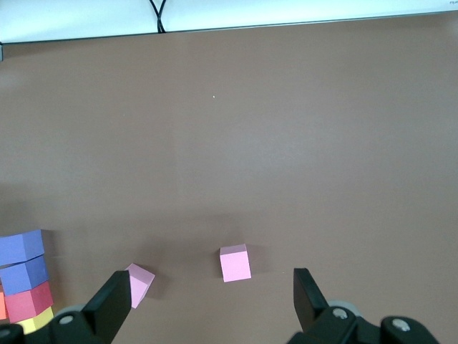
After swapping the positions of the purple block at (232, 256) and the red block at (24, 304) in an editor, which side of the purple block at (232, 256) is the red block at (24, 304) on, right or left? Right
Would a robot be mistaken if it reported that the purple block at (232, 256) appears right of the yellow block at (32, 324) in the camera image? No
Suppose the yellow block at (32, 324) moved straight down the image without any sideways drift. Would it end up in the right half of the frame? No
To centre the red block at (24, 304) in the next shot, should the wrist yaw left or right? Left
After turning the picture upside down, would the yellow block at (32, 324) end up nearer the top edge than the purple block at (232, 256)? Yes
